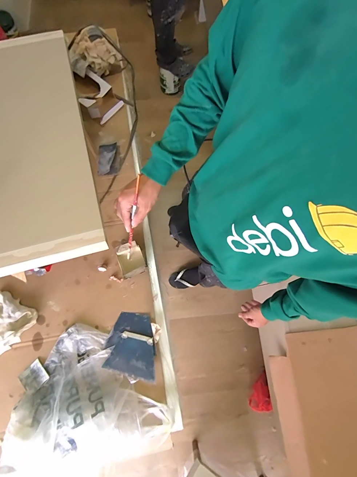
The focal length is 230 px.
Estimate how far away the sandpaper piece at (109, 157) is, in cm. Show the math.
Opposite edges: (108, 144), (108, 174)
Real size ≈ 10.1 cm
Size in pixels = 174 − 144 = 30 px
Distance = focal length × real size / size in pixels = 230 × 10.1 / 30 = 77.4 cm
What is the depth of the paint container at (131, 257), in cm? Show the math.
Opposite edges: (125, 243), (136, 275)
Real size ≈ 9.6 cm
Size in pixels = √((136 − 125)² + (275 − 243)²) = 34 px
Distance = focal length × real size / size in pixels = 230 × 9.6 / 34 = 64.9 cm
